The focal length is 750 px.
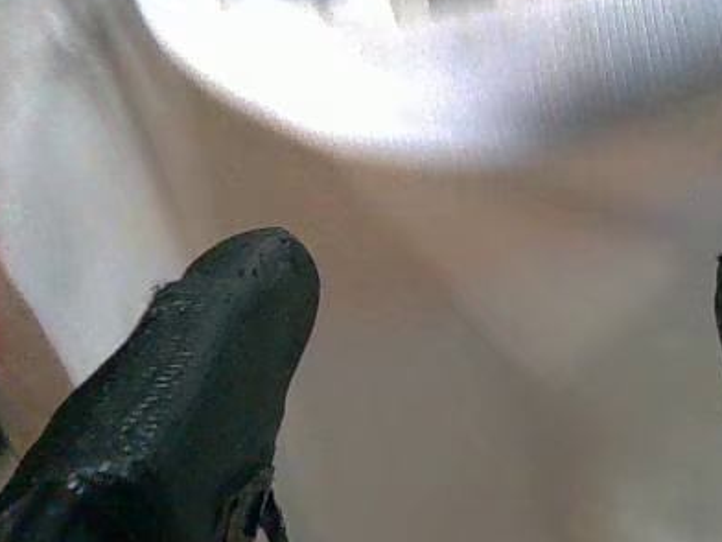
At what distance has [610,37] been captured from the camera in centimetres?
9.4

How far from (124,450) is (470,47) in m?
0.08

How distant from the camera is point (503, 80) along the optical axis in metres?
0.11

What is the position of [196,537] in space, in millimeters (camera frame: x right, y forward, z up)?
(-14, 70, -24)

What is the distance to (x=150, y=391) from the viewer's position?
6.8 centimetres

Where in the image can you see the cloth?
(525,388)

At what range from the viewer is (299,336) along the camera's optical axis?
9.9cm

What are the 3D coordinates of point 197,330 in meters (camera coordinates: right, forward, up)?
(-0.015, 0.075, -0.006)

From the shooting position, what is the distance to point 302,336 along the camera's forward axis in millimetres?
102

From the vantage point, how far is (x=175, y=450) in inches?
2.54

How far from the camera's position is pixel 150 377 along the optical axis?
69 mm

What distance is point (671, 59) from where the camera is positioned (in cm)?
9.0
